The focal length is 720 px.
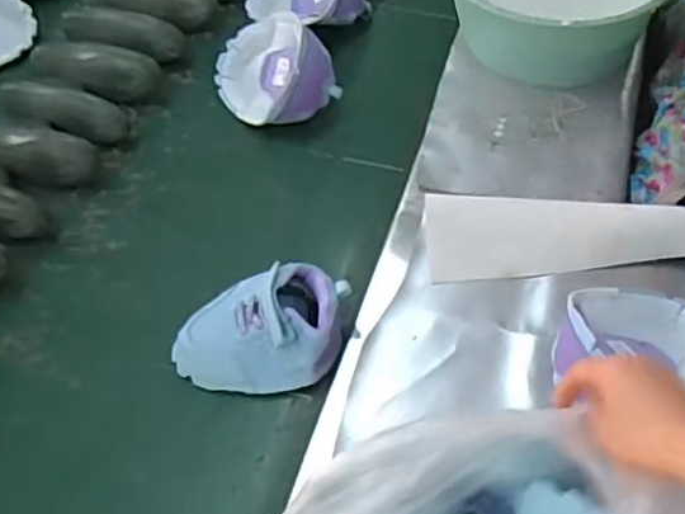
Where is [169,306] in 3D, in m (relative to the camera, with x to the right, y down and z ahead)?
(-0.171, 0.051, 0.791)

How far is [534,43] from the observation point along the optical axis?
2.922 ft

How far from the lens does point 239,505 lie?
0.66 metres

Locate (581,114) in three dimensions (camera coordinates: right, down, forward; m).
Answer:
(0.301, -0.181, 0.869)

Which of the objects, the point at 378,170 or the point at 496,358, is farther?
the point at 378,170

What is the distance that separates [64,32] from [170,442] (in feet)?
2.02

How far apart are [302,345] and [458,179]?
0.863 feet

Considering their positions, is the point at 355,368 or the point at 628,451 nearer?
the point at 628,451

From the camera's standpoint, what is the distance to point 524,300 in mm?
713

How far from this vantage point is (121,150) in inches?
37.17

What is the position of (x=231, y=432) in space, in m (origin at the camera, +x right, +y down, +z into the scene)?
(-0.098, 0.162, 0.699)

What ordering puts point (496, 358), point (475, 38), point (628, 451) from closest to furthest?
point (628, 451)
point (496, 358)
point (475, 38)

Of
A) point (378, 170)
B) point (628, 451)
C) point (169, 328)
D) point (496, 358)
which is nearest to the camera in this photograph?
point (628, 451)

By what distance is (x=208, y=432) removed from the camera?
70.2cm

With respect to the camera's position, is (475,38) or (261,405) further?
(475,38)

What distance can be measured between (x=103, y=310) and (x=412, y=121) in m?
0.41

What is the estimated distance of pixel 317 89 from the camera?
90.8 centimetres

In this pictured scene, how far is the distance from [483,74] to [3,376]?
637 millimetres

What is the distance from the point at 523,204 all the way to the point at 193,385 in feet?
1.23

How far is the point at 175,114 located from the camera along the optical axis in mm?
975

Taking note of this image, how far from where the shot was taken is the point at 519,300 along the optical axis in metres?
0.71

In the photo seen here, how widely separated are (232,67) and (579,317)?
59.5 centimetres

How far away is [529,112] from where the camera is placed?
0.88 m
